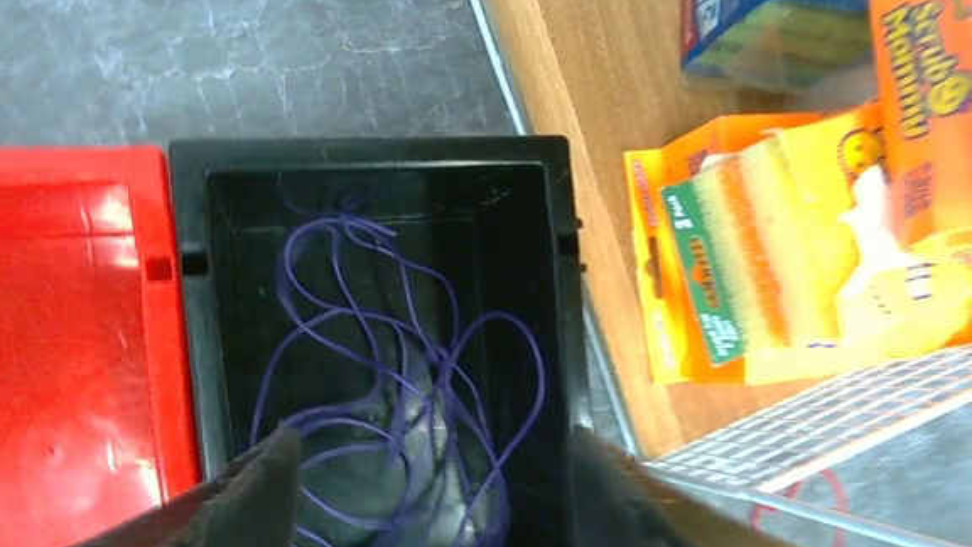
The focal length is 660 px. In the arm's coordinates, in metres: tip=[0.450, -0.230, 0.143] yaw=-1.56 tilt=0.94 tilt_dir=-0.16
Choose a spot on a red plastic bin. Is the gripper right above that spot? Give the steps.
Red plastic bin: pixel (44, 421)
Where the gripper would land: (370, 427)
Offset right in the picture ≈ -0.119 m
Offset up in the picture ≈ 0.003 m
Picture right, in the arm's axes = (cos(yaw), sin(yaw)) = (cos(-1.56), sin(-1.56)) = (0.011, -1.000)
Picture up, in the arm's axes = (-sin(yaw), cos(yaw)) = (1.000, 0.011)
Move = offset right × picture right + offset up × picture up = -0.119 × (0.011, -1.000) + 0.003 × (1.000, 0.011) = (0.002, 0.119) m
Target = tip + move = (0.450, -0.230) + (0.002, 0.119) = (0.452, -0.111) m
Length of the move = √(0.002² + 0.119²) = 0.119 m
Lined up (within 0.02 m)? 0.119 ≥ 0.02, so no
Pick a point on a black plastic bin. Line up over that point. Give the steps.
Black plastic bin: pixel (478, 210)
Where the gripper would land: (370, 427)
Offset right in the picture ≈ 0.041 m
Offset up in the picture ≈ 0.085 m
Picture right, in the arm's axes = (cos(yaw), sin(yaw)) = (cos(-1.56), sin(-1.56)) = (0.011, -1.000)
Picture up, in the arm's axes = (-sin(yaw), cos(yaw)) = (1.000, 0.011)
Move = offset right × picture right + offset up × picture up = 0.041 × (0.011, -1.000) + 0.085 × (1.000, 0.011) = (0.085, -0.040) m
Target = tip + move = (0.450, -0.230) + (0.085, -0.040) = (0.535, -0.270) m
Length of the move = √(0.085² + (-0.040)²) = 0.094 m
Lined up before the move (within 0.02 m)? 0.094 ≥ 0.02, so no
